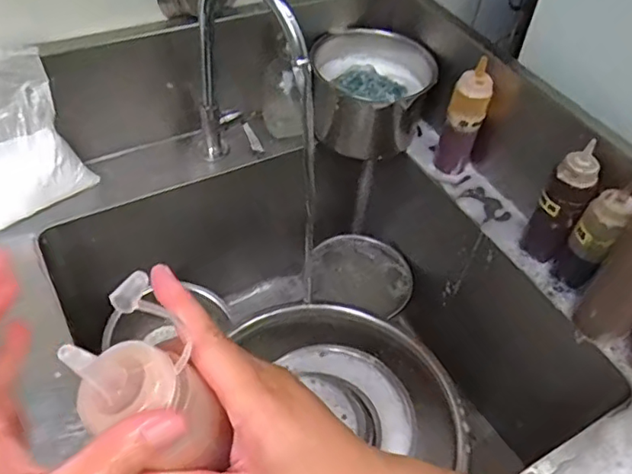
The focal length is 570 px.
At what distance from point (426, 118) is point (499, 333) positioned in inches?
13.41

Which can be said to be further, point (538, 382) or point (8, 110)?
point (538, 382)

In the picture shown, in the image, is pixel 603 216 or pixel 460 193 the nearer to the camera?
pixel 603 216

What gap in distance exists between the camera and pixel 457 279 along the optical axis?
0.847m

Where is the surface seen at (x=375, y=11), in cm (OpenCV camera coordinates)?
(9.3, -35.1, 88.6)

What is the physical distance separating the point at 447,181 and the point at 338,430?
59.2cm

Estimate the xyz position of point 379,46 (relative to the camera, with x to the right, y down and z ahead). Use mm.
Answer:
(95, -285, 850)

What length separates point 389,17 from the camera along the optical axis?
0.880 meters

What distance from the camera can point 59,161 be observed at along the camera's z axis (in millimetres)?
687

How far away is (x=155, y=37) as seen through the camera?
74.5cm

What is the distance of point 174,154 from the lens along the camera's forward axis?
2.697 ft

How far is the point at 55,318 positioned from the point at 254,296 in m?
0.441

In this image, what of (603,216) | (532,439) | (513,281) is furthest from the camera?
(532,439)

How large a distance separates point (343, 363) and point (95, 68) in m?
0.525

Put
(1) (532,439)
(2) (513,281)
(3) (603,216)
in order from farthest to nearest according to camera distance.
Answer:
(1) (532,439), (2) (513,281), (3) (603,216)

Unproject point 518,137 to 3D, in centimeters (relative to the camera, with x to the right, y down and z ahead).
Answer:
(25.9, -12.7, 72.7)

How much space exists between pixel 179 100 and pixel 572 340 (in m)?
0.600

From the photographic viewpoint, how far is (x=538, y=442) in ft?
2.662

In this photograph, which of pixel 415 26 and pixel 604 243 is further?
pixel 415 26

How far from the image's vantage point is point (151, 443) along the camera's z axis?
0.216 metres

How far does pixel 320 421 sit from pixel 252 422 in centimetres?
3.2

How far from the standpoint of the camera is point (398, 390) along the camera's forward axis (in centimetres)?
80.1

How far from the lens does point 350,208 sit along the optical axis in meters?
1.003
